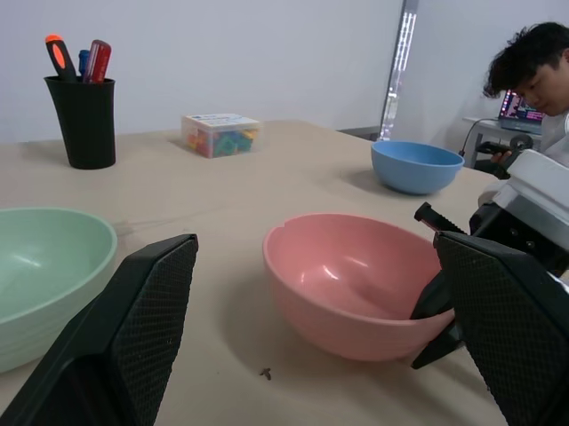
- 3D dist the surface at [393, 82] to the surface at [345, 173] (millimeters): 897
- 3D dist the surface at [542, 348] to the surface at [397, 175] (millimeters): 464
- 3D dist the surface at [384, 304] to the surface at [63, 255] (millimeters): 256
